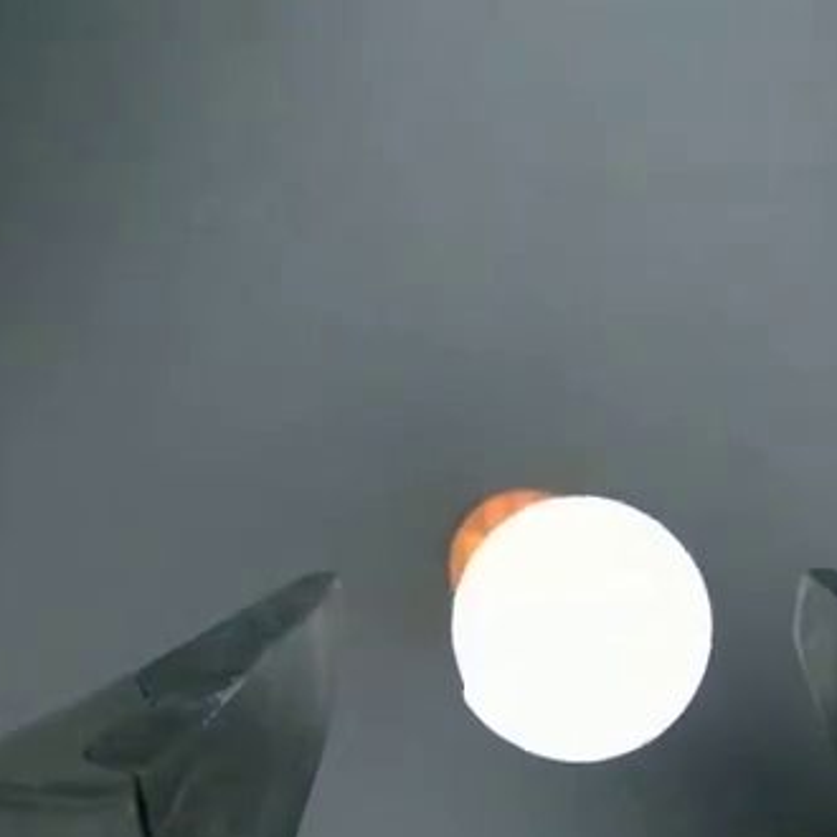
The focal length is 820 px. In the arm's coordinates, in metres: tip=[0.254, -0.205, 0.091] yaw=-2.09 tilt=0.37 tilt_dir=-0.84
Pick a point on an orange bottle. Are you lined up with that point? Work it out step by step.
Orange bottle: pixel (579, 625)
Where the gripper would land: (531, 568)
Gap right in the picture ≈ 0.008 m
Gap up in the picture ≈ -0.010 m
Picture right, in the arm's axes = (cos(yaw), sin(yaw)) = (cos(-2.09), sin(-2.09)) = (-0.496, -0.868)
Picture up, in the arm's axes = (-sin(yaw), cos(yaw)) = (0.868, -0.496)
Move = gap right · picture right + gap up · picture up = 0.008 · (-0.496, -0.868) + (-0.010) · (0.868, -0.496) = (-0.013, -0.002) m
New position = tip + move = (0.254, -0.205) + (-0.013, -0.002) = (0.241, -0.207) m
Distance to move = √((-0.013)² + (-0.002)²) = 0.013 m
Lined up (within 0.02 m)? 0.013 < 0.02, so yes
